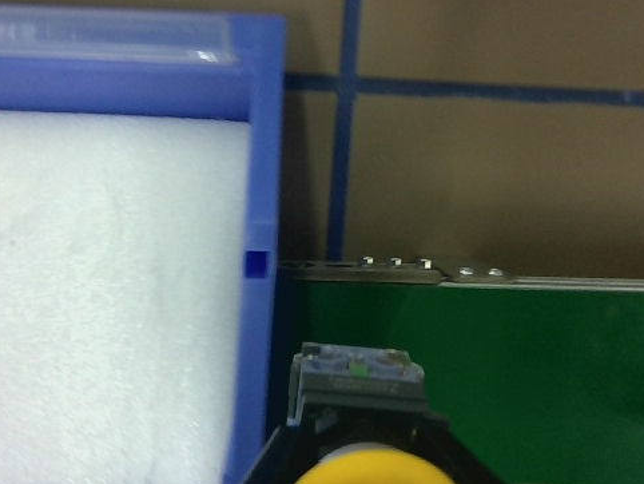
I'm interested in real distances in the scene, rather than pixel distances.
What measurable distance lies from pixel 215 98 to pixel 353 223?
0.118 meters

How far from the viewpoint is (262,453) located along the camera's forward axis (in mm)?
139

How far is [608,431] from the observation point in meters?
0.352

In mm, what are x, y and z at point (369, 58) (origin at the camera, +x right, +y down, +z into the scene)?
(28, -110, 372)

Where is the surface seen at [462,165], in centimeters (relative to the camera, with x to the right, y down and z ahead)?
(8.7, -4.7, 38.5)

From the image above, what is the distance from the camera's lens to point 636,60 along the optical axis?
38.3 centimetres

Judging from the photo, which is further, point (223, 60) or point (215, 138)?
point (215, 138)

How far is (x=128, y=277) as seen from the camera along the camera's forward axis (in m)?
0.354

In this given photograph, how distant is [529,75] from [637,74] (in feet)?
0.225

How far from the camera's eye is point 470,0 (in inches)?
14.57

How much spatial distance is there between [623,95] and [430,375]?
21.2cm

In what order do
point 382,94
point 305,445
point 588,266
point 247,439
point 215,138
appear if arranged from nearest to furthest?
point 305,445
point 247,439
point 215,138
point 382,94
point 588,266

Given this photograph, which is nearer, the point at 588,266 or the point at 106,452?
the point at 106,452

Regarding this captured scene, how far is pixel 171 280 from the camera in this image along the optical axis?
356mm

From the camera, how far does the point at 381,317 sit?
0.335m

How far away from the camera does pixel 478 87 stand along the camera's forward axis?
37.9 cm

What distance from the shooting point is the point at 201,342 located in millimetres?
361

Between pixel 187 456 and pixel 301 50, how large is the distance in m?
0.249

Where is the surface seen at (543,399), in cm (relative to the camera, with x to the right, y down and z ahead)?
(12.3, 8.7, 34.8)

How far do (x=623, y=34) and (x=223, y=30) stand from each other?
248 mm

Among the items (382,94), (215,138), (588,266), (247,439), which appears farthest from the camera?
(588,266)

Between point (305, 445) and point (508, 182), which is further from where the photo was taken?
point (508, 182)

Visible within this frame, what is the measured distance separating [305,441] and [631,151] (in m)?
0.333
